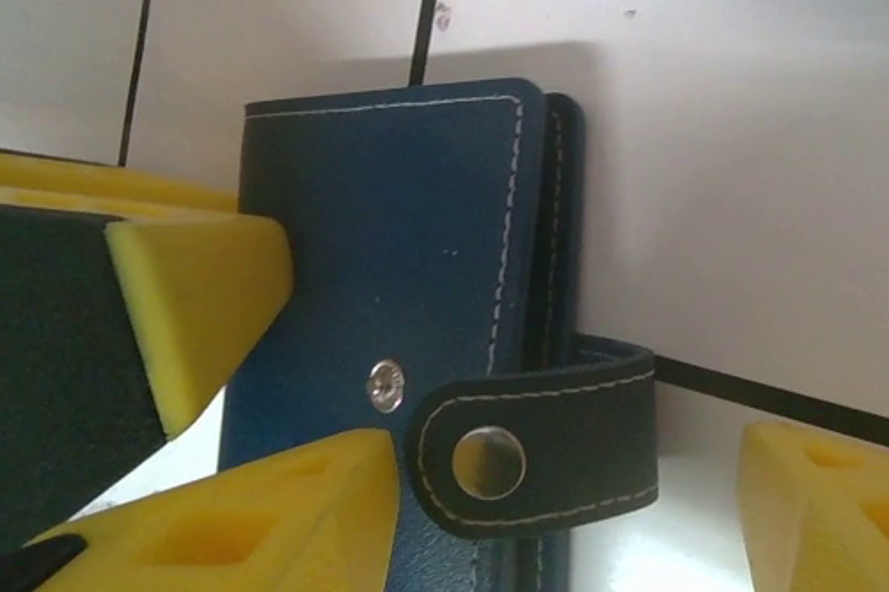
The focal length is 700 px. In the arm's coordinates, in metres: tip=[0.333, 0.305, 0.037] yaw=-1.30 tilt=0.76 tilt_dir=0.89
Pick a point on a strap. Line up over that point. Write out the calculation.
Strap: pixel (577, 422)
Spot straight below the gripper: (573, 460)
Error right in the image ≈ 0.000 m
Error up in the image ≈ 0.005 m
Image right, in the arm's axes = (cos(yaw), sin(yaw)) = (cos(-1.30), sin(-1.30)) = (0.267, -0.964)
Image up, in the arm's axes = (-sin(yaw), cos(yaw)) = (0.964, 0.267)
Move = error right × image right + error up × image up = 0.000 × (0.267, -0.964) + 0.005 × (0.964, 0.267) = (0.005, 0.001) m
Target = tip + move = (0.333, 0.305) + (0.005, 0.001) = (0.338, 0.306) m
Length of the move = √(0.005² + 0.001²) = 0.005 m
Lined up to begin with (within 0.02 m)? 0.005 < 0.02, so yes
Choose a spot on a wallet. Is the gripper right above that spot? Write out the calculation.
Wallet: pixel (428, 204)
Spot straight below the gripper: (573, 460)
Error right in the image ≈ -0.028 m
Error up in the image ≈ 0.038 m
Image right, in the arm's axes = (cos(yaw), sin(yaw)) = (cos(-1.30), sin(-1.30)) = (0.267, -0.964)
Image up, in the arm's axes = (-sin(yaw), cos(yaw)) = (0.964, 0.267)
Move = error right × image right + error up × image up = -0.028 × (0.267, -0.964) + 0.038 × (0.964, 0.267) = (0.029, 0.037) m
Target = tip + move = (0.333, 0.305) + (0.029, 0.037) = (0.362, 0.342) m
Length of the move = √(0.029² + 0.037²) = 0.047 m
Lined up (within 0.02 m)? 0.047 ≥ 0.02, so no
